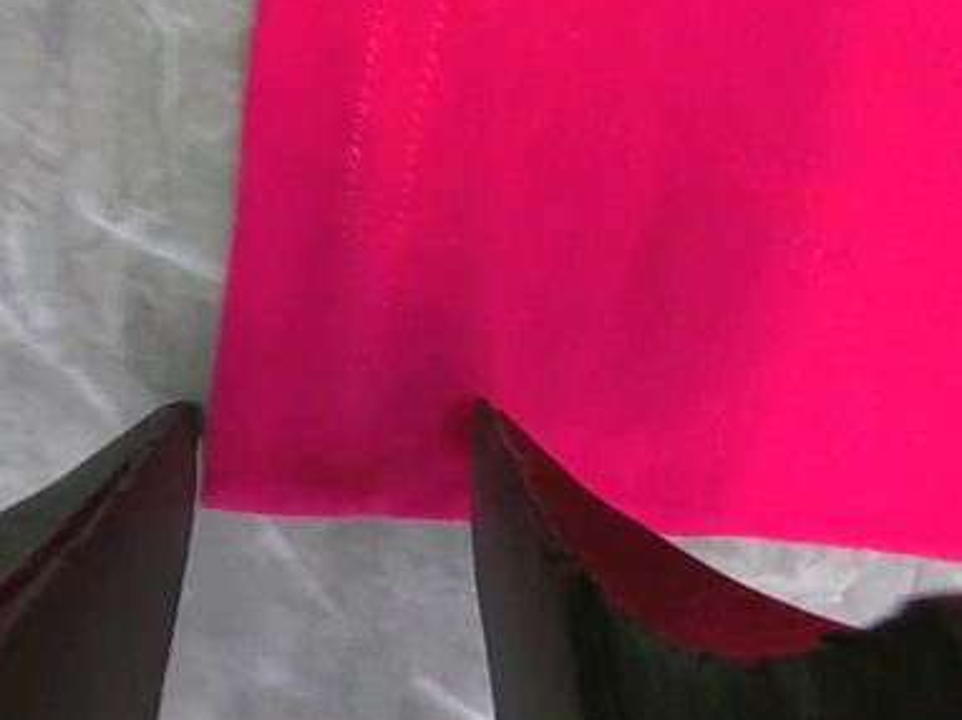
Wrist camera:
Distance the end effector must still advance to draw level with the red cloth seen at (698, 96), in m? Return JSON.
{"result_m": 0.02}
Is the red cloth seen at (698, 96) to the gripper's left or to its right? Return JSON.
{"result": "right"}
